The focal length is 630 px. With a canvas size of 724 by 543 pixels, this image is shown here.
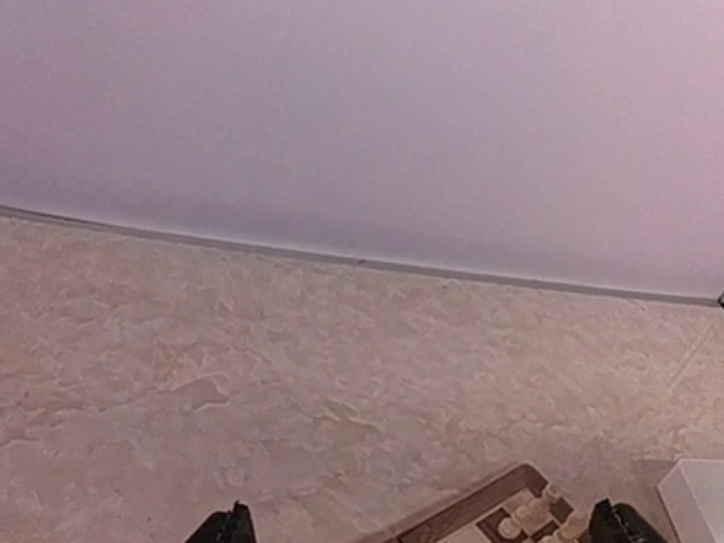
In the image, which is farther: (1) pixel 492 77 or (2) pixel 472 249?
(2) pixel 472 249

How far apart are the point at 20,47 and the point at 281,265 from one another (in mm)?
332

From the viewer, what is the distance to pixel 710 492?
486mm

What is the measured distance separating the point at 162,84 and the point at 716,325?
79.3 centimetres

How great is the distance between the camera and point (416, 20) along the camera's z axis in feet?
1.793

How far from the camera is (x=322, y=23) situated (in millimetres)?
532

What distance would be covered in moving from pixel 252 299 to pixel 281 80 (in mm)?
204

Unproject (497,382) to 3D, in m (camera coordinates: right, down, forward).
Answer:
(0.129, 0.107, 0.586)

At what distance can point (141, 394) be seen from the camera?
0.451 meters

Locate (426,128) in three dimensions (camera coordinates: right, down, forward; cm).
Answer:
(6.5, -14.5, 62.2)

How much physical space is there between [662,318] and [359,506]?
551 mm

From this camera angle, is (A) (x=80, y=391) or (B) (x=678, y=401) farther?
(B) (x=678, y=401)

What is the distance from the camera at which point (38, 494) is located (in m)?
0.355

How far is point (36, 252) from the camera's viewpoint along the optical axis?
53.0 centimetres

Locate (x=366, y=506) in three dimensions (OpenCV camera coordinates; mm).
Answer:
(1, 170, 434)

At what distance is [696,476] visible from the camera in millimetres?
499

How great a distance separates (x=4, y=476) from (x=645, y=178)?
740mm

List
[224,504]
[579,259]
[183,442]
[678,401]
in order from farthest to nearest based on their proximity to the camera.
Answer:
1. [579,259]
2. [678,401]
3. [183,442]
4. [224,504]

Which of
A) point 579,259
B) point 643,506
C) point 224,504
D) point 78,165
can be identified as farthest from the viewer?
point 579,259

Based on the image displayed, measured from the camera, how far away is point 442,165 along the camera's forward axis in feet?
2.147

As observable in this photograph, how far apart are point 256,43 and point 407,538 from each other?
1.390ft

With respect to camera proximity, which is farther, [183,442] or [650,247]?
[650,247]

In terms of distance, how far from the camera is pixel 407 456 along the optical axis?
0.482m
